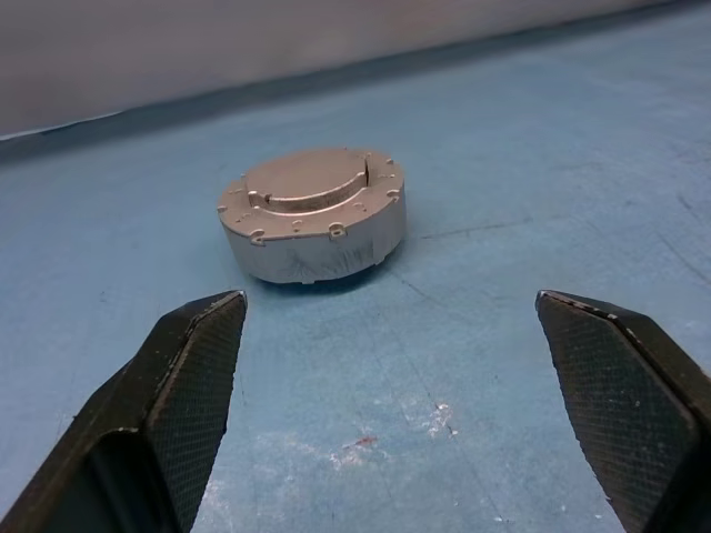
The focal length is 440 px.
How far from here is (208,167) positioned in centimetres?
38.4

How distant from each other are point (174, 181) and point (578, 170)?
0.311m

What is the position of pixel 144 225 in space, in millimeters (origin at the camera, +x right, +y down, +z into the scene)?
(-149, -31, 310)

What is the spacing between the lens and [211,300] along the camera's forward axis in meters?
0.093

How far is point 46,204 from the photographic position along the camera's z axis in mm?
368

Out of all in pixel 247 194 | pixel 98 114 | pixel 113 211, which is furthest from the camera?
pixel 98 114

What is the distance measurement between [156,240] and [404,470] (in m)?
0.227

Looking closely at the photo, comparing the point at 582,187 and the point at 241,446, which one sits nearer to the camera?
the point at 241,446

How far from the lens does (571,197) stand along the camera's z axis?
261 millimetres

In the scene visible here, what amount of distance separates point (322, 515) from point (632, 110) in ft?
1.260

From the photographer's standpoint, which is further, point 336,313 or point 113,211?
point 113,211

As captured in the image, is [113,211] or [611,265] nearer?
[611,265]

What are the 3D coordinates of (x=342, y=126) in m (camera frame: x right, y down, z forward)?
(-0.011, -0.139, 0.424)

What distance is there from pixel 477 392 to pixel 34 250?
31.2 cm

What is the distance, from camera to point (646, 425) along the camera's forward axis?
2.64 inches

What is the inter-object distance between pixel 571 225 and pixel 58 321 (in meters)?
0.285

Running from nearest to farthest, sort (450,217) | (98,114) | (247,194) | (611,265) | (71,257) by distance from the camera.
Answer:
(611,265) < (247,194) < (450,217) < (71,257) < (98,114)

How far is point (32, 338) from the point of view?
227 millimetres

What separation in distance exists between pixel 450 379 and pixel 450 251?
0.280ft

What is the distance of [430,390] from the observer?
0.545 feet

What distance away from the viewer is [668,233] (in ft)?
0.722

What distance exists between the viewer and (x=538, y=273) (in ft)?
0.691

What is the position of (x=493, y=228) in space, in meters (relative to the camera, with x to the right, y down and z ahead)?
(0.079, -0.023, 0.246)
